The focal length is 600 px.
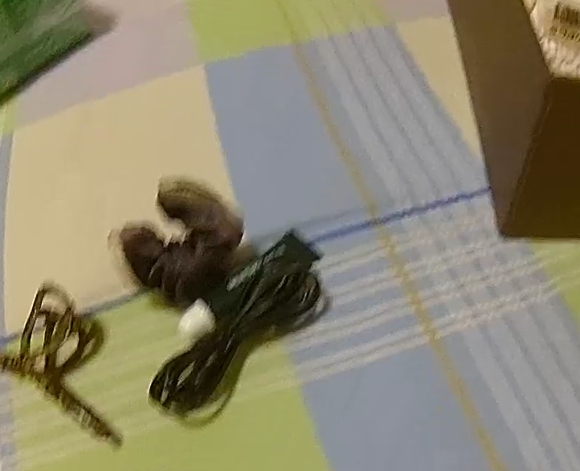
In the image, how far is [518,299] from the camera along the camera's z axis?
29.1cm

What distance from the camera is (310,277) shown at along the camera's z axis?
29.3 centimetres

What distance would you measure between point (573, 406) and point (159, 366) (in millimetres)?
203

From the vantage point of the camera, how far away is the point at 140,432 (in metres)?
0.265

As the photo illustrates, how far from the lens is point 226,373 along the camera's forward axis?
28.0cm

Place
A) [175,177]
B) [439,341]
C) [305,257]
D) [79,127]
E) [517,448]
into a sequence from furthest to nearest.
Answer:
1. [79,127]
2. [175,177]
3. [305,257]
4. [439,341]
5. [517,448]

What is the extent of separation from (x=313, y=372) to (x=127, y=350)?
9.6cm

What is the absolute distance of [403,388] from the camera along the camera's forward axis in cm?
26.9

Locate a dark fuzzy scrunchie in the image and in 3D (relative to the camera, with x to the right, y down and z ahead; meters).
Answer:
[182, 241], at (-0.054, 0.002, 0.299)

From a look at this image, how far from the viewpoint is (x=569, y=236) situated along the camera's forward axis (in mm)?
306

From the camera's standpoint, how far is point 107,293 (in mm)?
314

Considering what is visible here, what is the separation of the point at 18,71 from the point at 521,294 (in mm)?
385

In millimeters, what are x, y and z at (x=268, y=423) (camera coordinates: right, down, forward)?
(-11, 85, 263)

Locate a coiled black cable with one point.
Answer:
(243,326)

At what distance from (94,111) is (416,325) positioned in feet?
0.872

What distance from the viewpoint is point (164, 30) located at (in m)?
0.452

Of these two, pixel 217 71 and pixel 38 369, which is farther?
pixel 217 71

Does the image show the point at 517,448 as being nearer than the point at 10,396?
Yes

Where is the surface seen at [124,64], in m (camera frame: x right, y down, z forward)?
(-0.125, -0.131, 0.430)
